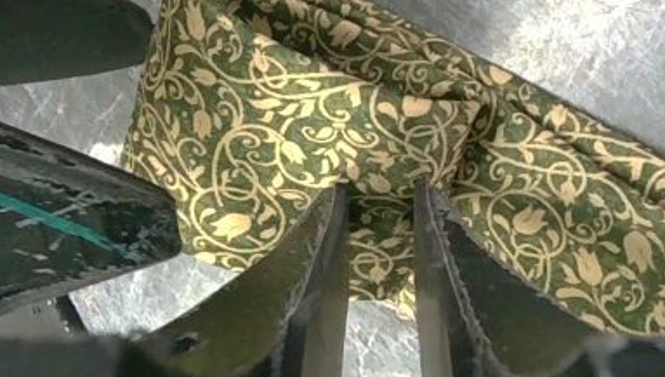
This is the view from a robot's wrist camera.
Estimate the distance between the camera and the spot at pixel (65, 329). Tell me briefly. The spot at pixel (65, 329) sits 25.3 cm from the camera.
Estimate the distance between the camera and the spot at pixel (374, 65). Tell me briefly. The spot at pixel (374, 65) sits 16.3 cm from the camera.
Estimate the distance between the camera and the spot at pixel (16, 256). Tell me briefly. The spot at pixel (16, 256) sits 12.3 cm from the camera.
